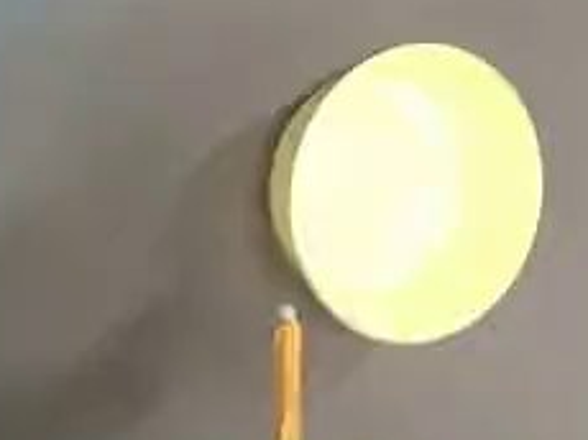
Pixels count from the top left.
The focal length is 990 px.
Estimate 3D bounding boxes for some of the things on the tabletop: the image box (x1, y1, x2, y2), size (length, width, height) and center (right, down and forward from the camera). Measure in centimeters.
- yellow cup: [268, 43, 542, 343]; [12.0, 11.4, 4.5]; [4.1, -0.9, 41.0] cm

